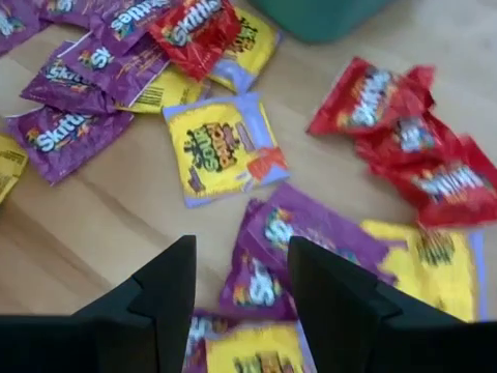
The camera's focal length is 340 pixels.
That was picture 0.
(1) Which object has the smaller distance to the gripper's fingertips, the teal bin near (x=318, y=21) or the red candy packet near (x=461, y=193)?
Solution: red candy packet
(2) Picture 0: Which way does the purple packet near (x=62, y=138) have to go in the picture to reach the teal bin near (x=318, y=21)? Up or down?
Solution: up
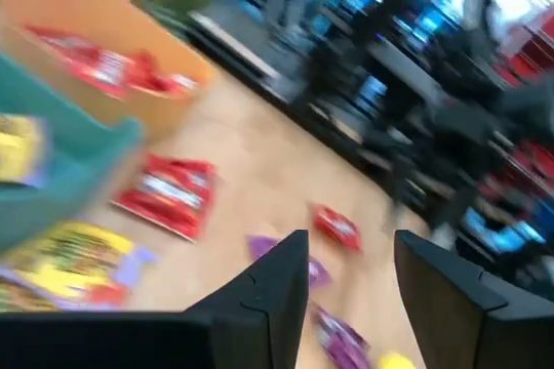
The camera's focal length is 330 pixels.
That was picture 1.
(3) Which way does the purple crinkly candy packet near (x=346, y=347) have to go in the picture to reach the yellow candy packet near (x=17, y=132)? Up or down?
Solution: up
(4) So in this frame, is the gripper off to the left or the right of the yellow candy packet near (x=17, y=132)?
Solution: right
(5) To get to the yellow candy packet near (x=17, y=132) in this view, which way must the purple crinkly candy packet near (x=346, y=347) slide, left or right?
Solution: left
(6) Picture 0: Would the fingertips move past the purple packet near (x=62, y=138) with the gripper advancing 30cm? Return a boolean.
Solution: True
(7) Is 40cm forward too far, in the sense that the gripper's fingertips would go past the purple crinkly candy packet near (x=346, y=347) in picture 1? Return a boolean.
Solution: True
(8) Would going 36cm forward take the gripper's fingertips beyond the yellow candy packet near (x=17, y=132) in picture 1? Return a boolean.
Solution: True
